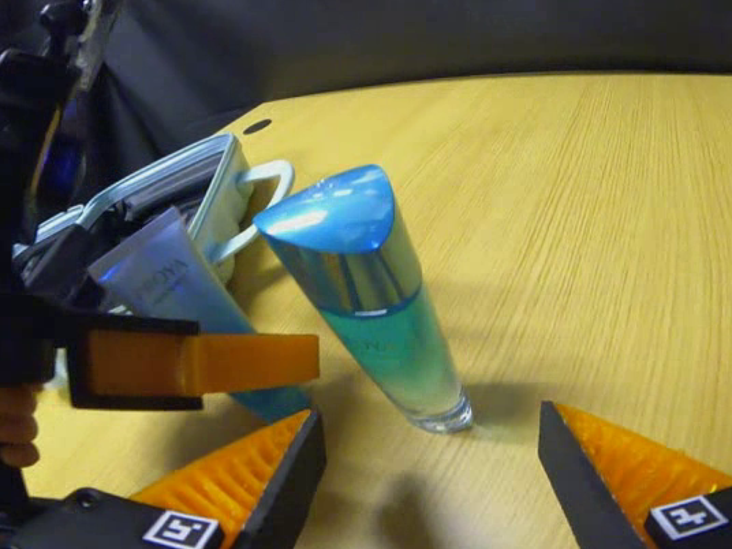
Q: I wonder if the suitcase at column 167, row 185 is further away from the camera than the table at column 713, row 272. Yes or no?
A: yes
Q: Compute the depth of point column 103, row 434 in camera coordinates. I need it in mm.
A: 292 millimetres
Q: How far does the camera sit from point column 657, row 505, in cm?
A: 7.5 centimetres
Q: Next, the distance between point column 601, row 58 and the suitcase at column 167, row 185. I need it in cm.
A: 58.9 centimetres
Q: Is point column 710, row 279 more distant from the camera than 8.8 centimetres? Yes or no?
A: yes
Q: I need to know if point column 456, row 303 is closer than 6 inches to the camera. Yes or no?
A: no
